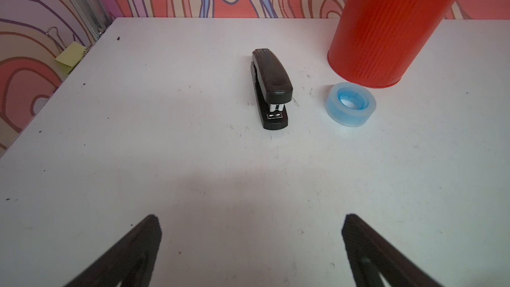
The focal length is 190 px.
gripper-frame offset to the black stapler at column 272, row 83? Measure in centimetres.
=> Should be 2.3 cm right, 3.0 cm up and 12.4 cm forward.
Tell me the sideways distance I'd have to cover to line up with the yellow note at column 70, row 58. Measure in centimetres.
=> 28.8 cm left, roughly.
Robot self-check: advance 40 cm in gripper direction; still short of the yellow note at column 70, row 58? (Y/N)
=> N
Would you say the end effector should go up or down, in its camera view, to point directly at the yellow note at column 70, row 58?
=> Shift up, then it points at the yellow note at column 70, row 58.
